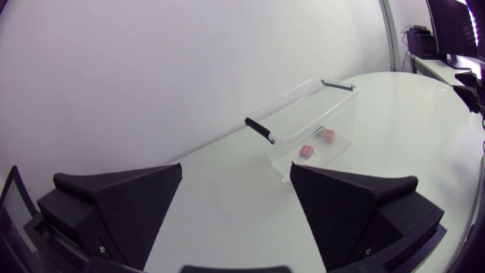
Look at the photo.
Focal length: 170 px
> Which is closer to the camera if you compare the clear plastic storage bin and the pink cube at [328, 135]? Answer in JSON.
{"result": "clear plastic storage bin"}
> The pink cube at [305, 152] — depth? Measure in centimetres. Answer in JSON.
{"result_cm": 35.7}
